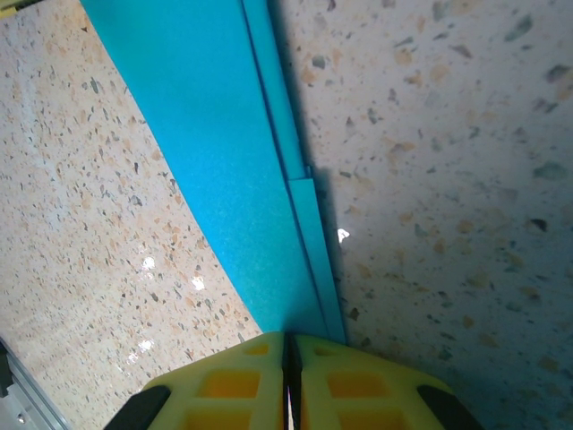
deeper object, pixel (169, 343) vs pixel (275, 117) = pixel (169, 343)
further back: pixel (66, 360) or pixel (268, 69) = pixel (66, 360)
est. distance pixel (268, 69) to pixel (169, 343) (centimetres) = 10.7
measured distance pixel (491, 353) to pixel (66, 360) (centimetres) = 23.9
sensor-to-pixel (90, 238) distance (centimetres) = 14.5
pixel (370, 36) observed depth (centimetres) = 6.0
